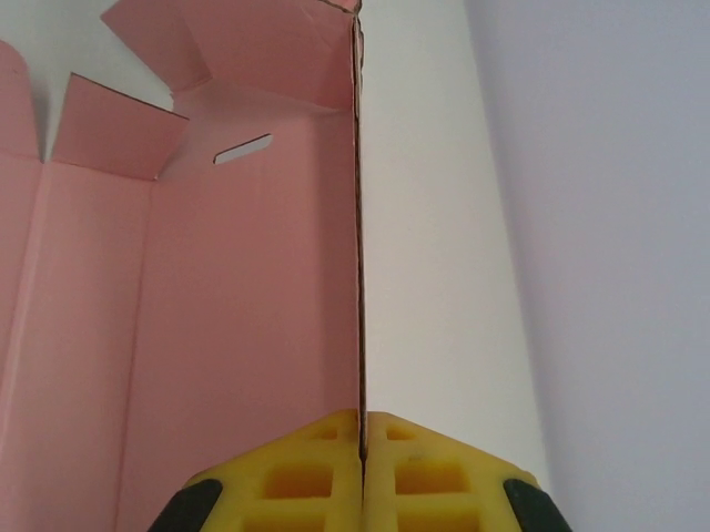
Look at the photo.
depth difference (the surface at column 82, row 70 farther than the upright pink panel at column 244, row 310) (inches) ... 1.0
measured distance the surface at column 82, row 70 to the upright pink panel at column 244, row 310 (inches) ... 4.9
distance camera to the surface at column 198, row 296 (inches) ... 6.3
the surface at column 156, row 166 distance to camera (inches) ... 6.9
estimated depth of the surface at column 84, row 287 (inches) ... 6.1
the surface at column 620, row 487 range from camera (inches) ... 19.5
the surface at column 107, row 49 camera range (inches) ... 7.3
